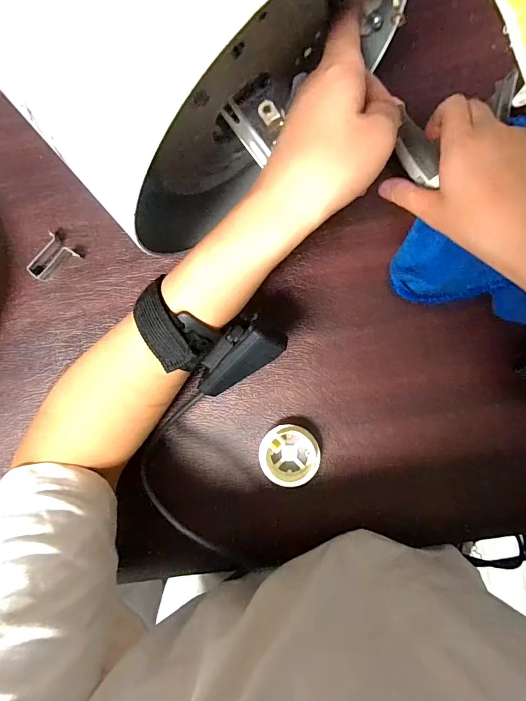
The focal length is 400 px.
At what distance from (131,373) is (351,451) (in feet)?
0.627

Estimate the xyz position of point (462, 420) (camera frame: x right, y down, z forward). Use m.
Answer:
(0.163, 0.058, 0.325)

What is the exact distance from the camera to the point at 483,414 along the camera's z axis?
0.320 metres

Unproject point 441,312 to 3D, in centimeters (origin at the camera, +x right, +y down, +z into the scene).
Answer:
(14.6, -3.1, 32.5)

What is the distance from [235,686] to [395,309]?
10.67 inches

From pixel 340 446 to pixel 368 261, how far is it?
0.520 feet

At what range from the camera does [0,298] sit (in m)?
0.363

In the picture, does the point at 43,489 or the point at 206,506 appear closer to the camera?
the point at 43,489

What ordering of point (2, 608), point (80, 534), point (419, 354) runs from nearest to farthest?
point (2, 608), point (80, 534), point (419, 354)

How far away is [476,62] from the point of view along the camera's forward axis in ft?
1.169

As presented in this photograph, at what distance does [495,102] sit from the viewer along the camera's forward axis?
344 millimetres

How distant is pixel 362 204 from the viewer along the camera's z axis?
34.6cm

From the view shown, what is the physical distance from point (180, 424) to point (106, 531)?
0.105m

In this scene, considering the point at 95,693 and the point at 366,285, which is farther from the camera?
the point at 366,285

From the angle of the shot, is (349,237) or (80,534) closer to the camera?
(80,534)

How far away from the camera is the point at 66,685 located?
0.186 meters

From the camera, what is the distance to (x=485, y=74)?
1.162 feet

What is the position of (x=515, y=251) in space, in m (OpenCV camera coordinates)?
(0.163, -0.064, 0.257)

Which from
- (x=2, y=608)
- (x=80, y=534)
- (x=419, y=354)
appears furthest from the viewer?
(x=419, y=354)

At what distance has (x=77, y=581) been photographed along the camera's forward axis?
0.218 meters

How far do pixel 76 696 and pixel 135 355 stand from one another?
171mm

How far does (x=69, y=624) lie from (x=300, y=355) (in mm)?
233

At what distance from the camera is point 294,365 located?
340mm
